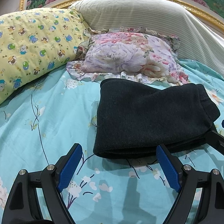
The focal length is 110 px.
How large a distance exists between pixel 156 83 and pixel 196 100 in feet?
0.600

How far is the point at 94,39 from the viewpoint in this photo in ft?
1.301

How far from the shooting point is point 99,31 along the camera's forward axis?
0.401 m

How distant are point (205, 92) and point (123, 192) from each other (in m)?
0.250

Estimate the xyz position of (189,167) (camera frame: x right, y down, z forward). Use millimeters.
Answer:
(60, 43, 63)

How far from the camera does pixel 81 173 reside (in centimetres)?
14.0

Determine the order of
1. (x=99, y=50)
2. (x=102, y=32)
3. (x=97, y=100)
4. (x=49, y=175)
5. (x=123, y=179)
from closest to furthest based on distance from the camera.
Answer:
(x=49, y=175) < (x=123, y=179) < (x=97, y=100) < (x=99, y=50) < (x=102, y=32)

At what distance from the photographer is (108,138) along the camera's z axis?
131 millimetres

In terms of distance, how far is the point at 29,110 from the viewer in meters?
0.223

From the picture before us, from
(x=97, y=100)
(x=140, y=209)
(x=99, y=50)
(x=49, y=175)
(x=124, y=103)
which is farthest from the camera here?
(x=99, y=50)

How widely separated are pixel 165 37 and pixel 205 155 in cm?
48.6

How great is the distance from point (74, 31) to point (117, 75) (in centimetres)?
28.8

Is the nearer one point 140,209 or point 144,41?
point 140,209

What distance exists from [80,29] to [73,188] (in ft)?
1.827

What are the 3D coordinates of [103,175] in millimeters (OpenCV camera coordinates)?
(-13, 90, 140)

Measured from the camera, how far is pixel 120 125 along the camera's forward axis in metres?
0.144

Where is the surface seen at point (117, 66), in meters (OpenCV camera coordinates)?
(0.017, -0.158, 0.358)

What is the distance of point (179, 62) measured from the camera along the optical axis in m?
0.409

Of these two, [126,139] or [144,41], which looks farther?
[144,41]

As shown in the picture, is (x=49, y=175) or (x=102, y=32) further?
(x=102, y=32)

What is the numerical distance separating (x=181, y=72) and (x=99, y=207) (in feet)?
1.610

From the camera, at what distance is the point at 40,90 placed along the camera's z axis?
0.919ft

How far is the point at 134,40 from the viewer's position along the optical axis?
36.2 centimetres
